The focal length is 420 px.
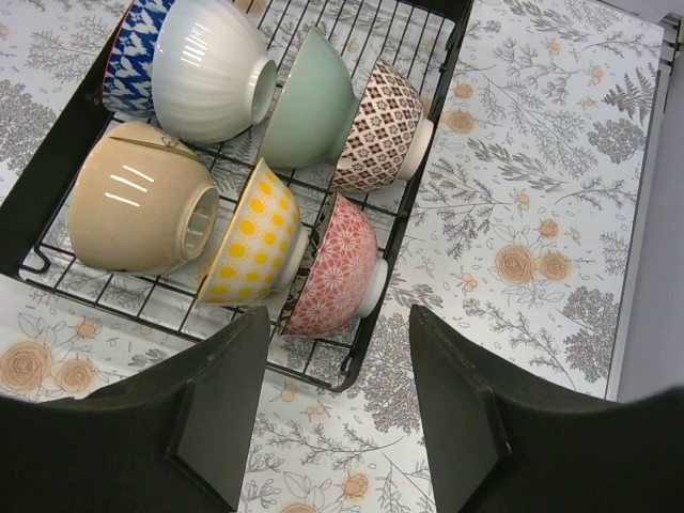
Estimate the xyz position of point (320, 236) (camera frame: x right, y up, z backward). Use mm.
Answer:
(-16, 17, -299)

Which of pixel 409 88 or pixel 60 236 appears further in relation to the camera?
pixel 60 236

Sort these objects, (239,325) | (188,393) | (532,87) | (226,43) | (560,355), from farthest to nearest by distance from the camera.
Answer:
(532,87)
(560,355)
(226,43)
(239,325)
(188,393)

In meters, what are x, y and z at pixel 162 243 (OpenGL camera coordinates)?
(-0.122, 0.012, -0.284)

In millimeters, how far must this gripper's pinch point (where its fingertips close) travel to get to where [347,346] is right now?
206

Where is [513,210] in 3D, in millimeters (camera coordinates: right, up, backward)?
(173, 52, -422)

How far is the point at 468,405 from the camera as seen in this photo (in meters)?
0.079

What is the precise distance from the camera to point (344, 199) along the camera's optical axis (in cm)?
29.7

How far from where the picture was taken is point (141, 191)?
0.269 m

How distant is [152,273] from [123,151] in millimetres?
87

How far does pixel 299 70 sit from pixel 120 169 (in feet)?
0.452

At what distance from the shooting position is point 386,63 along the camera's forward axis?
316 millimetres

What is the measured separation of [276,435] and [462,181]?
0.297 metres

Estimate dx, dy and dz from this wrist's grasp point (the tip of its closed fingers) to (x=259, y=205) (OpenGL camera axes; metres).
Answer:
(-0.052, 0.055, -0.123)

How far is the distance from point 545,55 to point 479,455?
529mm

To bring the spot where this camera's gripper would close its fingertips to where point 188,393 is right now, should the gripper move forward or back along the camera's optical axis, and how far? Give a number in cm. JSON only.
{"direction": "back", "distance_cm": 7.5}

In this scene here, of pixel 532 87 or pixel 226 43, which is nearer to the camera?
pixel 226 43

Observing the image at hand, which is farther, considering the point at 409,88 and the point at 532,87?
the point at 532,87

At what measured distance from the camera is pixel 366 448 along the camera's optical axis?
1.155ft

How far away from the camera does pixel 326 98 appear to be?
0.309m

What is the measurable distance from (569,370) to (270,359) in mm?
273

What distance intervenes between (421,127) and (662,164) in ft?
1.041

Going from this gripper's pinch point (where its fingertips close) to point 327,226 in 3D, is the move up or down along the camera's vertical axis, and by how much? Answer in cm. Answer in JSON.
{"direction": "up", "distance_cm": 4.2}

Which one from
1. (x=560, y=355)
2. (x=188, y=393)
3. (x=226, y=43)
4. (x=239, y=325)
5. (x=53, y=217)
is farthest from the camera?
(x=560, y=355)

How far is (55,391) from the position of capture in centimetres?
33.9

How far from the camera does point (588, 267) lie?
0.414m

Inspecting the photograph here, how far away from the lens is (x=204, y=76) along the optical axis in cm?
30.0
